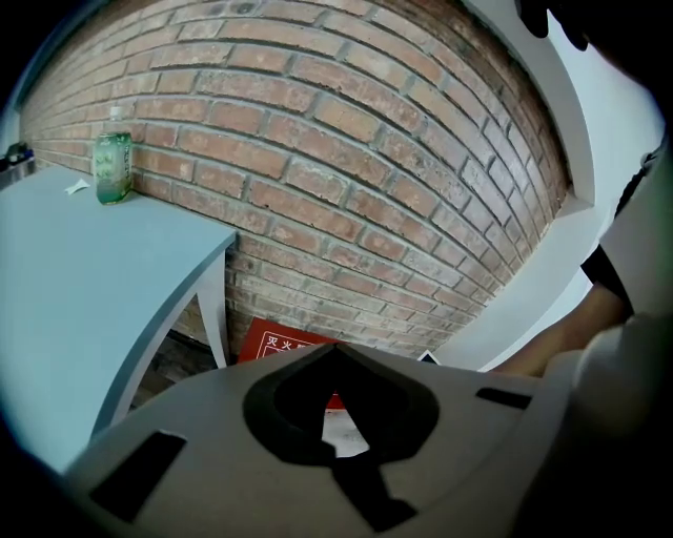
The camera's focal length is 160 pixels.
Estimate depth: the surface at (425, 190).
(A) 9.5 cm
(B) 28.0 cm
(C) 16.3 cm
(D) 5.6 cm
B

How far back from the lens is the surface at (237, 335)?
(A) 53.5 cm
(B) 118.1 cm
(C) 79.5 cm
A

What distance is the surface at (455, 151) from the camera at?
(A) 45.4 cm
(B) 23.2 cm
B

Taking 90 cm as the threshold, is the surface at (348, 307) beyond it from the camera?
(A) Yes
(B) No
B

